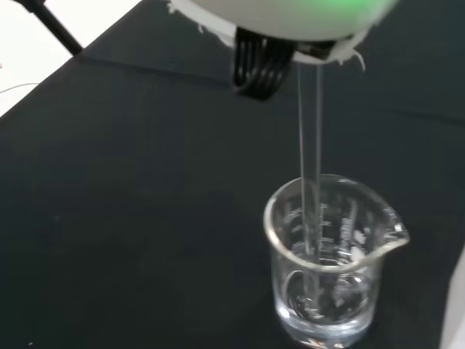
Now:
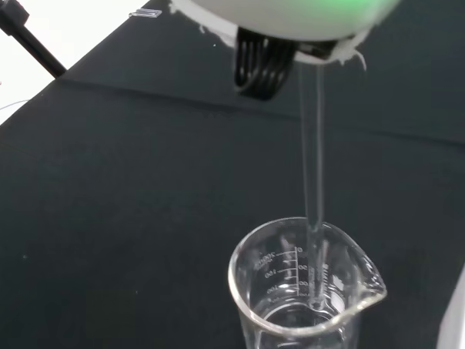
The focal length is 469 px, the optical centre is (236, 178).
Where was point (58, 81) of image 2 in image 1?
[75, 58]
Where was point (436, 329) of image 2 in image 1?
[445, 283]
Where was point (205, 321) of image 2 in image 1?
[230, 277]
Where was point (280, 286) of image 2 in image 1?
[304, 242]
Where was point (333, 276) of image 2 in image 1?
[355, 231]
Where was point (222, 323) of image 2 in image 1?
[246, 279]
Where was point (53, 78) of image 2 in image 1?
[71, 56]
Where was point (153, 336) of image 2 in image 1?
[183, 289]
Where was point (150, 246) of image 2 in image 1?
[175, 210]
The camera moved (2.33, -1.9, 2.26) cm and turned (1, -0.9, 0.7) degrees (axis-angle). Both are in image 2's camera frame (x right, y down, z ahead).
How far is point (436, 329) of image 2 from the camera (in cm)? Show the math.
Same point in image 1: (445, 283)
Lens distortion: small
Without the rotation = (445, 283) rotated by (-1, 0.9, -0.7) degrees = (456, 290)
Shift in y = 290 − 329 = -39 px
Pixels from centre = 290 − 178 = 112 px
Depth = (focal length × move down − pixels from centre × move ahead) ÷ shift = (469 × (-1.9) − 112 × 2.26) ÷ (-39) = (-891.1 − 253.12) ÷ (-39) = -1144.22 ÷ (-39) = 29.3 cm
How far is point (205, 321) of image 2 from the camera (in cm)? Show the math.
Same point in image 1: (230, 277)
Lens distortion: small
Without the rotation = (230, 277) rotated by (-1, 0.9, -0.7) degrees = (239, 286)
Shift in y = 286 − 321 = -35 px
Pixels from centre = 286 − 178 = 108 px
Depth = (focal length × move down − pixels from centre × move ahead) ÷ shift = (469 × (-1.9) − 108 × 2.26) ÷ (-35) = (-891.1 − 244.08) ÷ (-35) = -1135.18 ÷ (-35) = 32.4 cm
